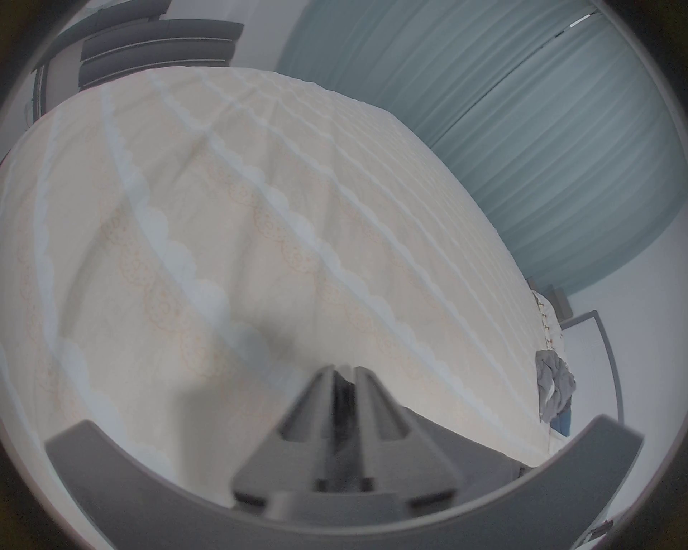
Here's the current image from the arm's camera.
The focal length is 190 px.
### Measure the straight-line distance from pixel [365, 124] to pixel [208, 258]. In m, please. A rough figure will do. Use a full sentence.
The direct distance between pixel [365, 124] and pixel [208, 258] works out to 0.48 metres.

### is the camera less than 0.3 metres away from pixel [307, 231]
Yes.

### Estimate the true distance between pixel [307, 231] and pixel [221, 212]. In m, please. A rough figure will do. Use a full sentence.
The actual distance between pixel [307, 231] and pixel [221, 212] is close to 0.06 metres.

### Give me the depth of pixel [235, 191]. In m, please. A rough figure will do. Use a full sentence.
Pixel [235, 191] sits 0.11 metres from the camera.

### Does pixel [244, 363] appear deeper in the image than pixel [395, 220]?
No.

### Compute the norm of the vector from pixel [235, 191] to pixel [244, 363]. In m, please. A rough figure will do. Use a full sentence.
Pixel [235, 191] and pixel [244, 363] sit about 0.11 metres from each other.

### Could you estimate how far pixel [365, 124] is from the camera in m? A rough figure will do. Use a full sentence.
Pixel [365, 124] has a depth from the camera of 0.37 metres.

